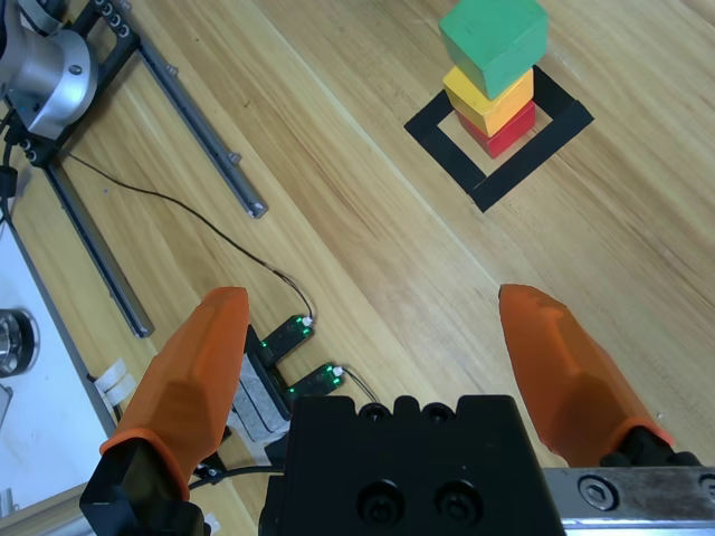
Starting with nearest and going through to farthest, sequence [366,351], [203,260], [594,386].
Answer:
1. [594,386]
2. [366,351]
3. [203,260]

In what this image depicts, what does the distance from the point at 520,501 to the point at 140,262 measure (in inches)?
19.53

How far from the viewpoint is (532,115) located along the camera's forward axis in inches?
12.29

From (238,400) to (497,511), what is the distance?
37.3cm

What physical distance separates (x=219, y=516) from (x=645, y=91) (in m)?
0.514

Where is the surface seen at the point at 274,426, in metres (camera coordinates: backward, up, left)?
(-0.389, -0.132, 0.074)

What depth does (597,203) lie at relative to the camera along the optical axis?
31.4cm

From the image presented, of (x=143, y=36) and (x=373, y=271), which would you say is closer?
(x=373, y=271)

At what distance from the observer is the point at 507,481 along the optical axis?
67 millimetres

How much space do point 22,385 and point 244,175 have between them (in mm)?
419

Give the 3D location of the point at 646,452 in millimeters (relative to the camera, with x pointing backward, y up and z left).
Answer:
(-86, -35, -57)

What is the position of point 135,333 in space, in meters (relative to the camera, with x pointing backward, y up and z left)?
(-0.460, -0.059, 0.234)

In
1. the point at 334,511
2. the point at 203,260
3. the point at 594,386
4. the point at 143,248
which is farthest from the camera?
the point at 143,248

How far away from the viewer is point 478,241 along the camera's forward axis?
345 mm

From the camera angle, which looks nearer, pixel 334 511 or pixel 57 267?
pixel 334 511

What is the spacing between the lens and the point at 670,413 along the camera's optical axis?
29.3 cm

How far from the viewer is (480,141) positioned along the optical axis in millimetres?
327

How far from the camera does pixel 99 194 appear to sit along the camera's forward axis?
50.9 cm

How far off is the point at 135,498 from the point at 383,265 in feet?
1.012

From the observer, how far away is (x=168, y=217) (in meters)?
0.468

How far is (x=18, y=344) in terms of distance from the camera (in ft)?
1.774

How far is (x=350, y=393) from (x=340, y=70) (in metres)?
0.289
